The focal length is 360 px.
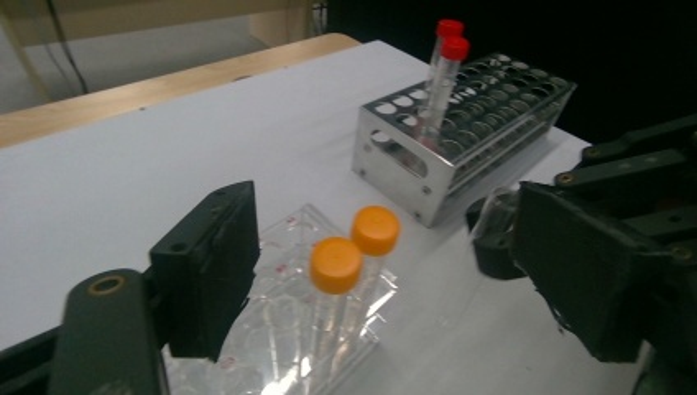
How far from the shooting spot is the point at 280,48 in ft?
1.991

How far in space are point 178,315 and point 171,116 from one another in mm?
386

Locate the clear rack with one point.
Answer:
(280, 328)

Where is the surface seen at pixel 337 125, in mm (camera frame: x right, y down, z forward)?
(-12, -84, 420)

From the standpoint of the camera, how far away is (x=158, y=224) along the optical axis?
0.292m

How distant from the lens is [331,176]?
0.356 metres

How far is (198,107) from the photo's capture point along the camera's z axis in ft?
1.367

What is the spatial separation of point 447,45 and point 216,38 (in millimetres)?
2273

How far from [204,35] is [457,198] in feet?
7.731

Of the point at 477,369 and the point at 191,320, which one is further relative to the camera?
the point at 477,369

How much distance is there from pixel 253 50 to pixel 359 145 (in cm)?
205.9

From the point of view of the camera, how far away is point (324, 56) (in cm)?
54.8

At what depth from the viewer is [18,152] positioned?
33.2cm

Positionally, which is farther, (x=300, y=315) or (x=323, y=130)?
(x=323, y=130)

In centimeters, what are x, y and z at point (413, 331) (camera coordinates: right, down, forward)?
(4.6, 9.4, 25.0)

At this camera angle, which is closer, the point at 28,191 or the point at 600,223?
the point at 600,223

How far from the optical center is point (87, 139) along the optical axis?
0.356 m

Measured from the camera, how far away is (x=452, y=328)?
254mm
